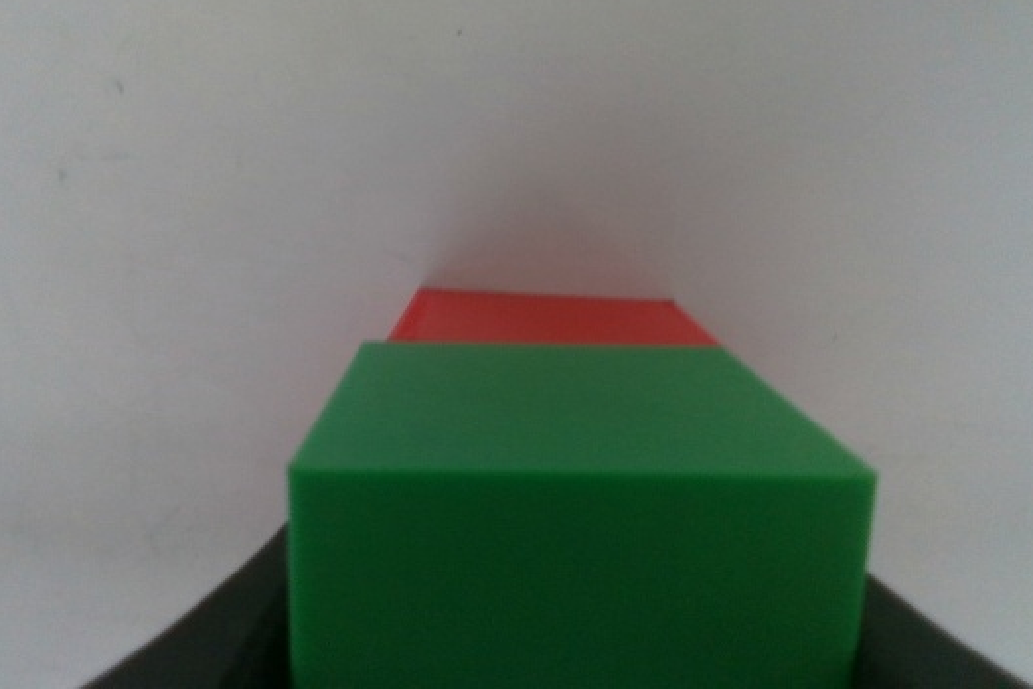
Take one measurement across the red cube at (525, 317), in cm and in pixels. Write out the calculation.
Real span ≈ 5.4 cm
Edge pixels: (402, 315), (696, 320)
Apparent span = √((696 - 402)² + (320 - 315)²) = 294 px
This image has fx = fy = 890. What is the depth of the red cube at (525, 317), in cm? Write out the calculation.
Distance = focal length · real span / apparent span = 890 · 5.4 / 294 = 16.3 cm
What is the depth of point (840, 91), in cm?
16.2
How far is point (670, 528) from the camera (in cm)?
7.8
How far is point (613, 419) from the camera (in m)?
0.09
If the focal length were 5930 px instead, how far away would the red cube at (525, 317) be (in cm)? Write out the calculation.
Distance = focal length · real span / apparent span = 5930 · 5.4 / 294 = 108.9 cm
